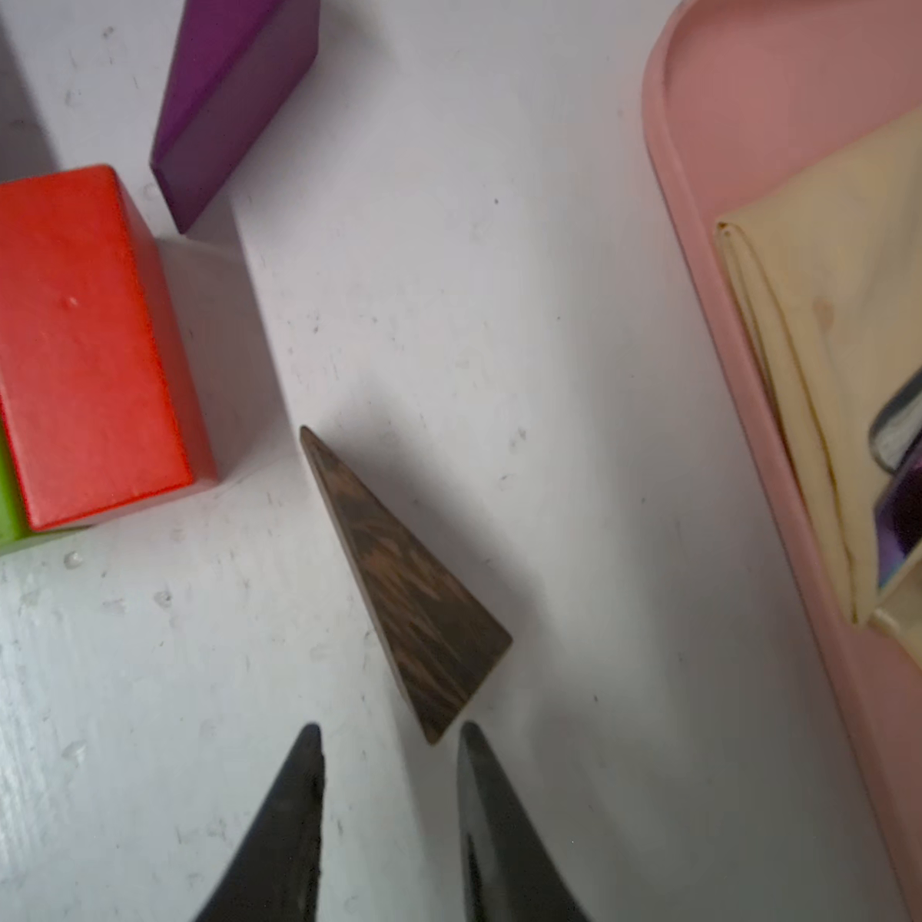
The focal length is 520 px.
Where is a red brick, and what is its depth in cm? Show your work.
Location: (71, 335)
Edge pixels: (39, 177), (125, 505)
Size in the image = sqrt((125 - 39)^2 + (505 - 177)^2) = 339 px
Real size: about 5.9 cm
Depth = focal length * real size / size in the image = 520 * 5.9 / 339 = 9.1 cm
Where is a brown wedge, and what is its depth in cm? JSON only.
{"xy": [408, 590], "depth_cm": 10.3}
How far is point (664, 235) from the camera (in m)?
0.15
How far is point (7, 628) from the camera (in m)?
0.12
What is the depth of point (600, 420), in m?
0.14
